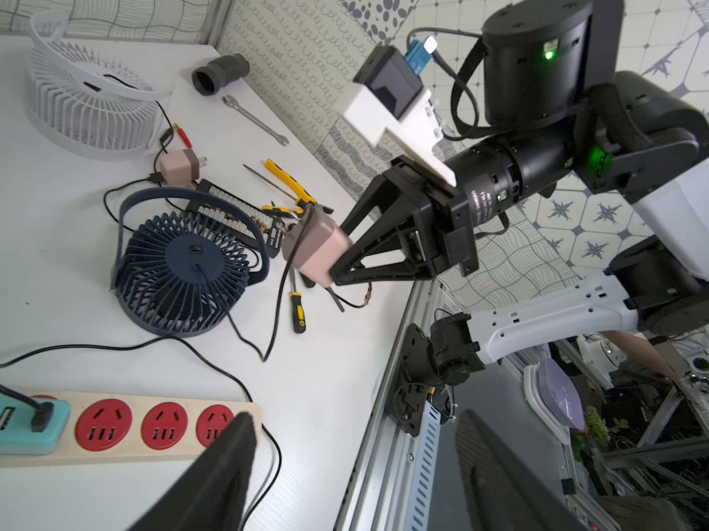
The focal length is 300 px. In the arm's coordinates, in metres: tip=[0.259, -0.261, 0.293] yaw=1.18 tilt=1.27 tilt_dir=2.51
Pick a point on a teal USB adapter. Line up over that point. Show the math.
Teal USB adapter: pixel (20, 425)
Going straight down, the gripper lands at: (165, 500)
Offset right in the picture ≈ -0.111 m
Offset up in the picture ≈ 0.028 m
Picture right, in the arm's axes = (cos(yaw), sin(yaw)) = (cos(1.18), sin(1.18)) = (0.381, 0.925)
Picture up, in the arm's axes = (-sin(yaw), cos(yaw)) = (-0.925, 0.381)
Move = offset right × picture right + offset up × picture up = -0.111 × (0.381, 0.925) + 0.028 × (-0.925, 0.381) = (-0.068, -0.092) m
New position = tip + move = (0.259, -0.261) + (-0.068, -0.092) = (0.191, -0.353) m
Distance to move = √((-0.068)² + (-0.092)²) = 0.114 m
Lined up already (within 0.02 m)? 0.114 ≥ 0.02, so no
